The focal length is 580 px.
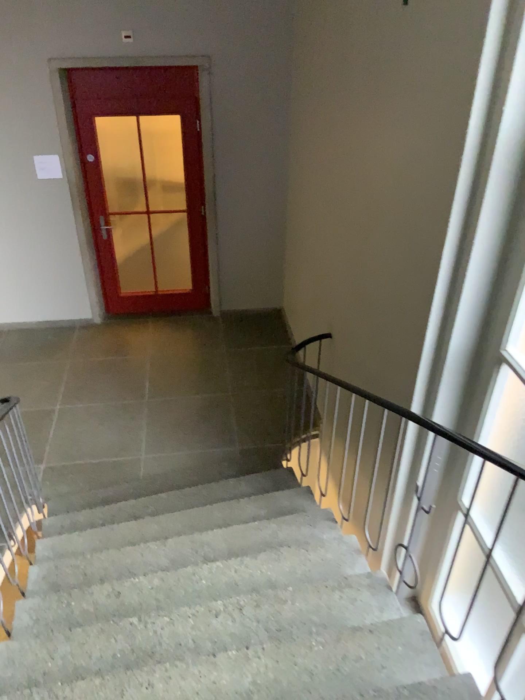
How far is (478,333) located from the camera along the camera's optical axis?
244 cm

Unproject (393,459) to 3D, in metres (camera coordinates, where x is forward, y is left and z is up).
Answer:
(2.69, -0.61, -0.54)

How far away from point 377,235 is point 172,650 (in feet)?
7.06

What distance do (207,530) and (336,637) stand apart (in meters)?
1.12

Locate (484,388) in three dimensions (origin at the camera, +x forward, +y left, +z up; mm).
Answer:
(2502, -957, -197)

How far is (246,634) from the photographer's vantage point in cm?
226

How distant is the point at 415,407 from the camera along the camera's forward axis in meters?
2.59

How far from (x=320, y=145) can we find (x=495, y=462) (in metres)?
2.76

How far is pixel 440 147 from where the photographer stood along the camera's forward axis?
223 cm

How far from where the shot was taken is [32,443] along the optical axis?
437 cm

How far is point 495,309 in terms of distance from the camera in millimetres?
2359

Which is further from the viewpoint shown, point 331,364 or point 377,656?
point 331,364

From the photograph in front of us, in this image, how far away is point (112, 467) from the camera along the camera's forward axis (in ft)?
14.0

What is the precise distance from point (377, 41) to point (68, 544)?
307 centimetres

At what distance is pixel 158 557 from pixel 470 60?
101 inches

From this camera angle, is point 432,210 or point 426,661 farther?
point 432,210

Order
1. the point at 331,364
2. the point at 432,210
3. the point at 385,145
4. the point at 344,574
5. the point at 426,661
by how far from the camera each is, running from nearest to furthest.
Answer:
1. the point at 426,661
2. the point at 432,210
3. the point at 344,574
4. the point at 385,145
5. the point at 331,364

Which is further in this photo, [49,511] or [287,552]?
[49,511]

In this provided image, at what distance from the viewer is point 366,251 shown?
10.8 feet

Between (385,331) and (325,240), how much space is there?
1313mm

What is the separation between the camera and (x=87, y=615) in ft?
8.13

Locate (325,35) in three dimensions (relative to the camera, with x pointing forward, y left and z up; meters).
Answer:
(3.81, -0.42, 2.01)

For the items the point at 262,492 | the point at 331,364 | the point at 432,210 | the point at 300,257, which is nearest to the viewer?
the point at 432,210
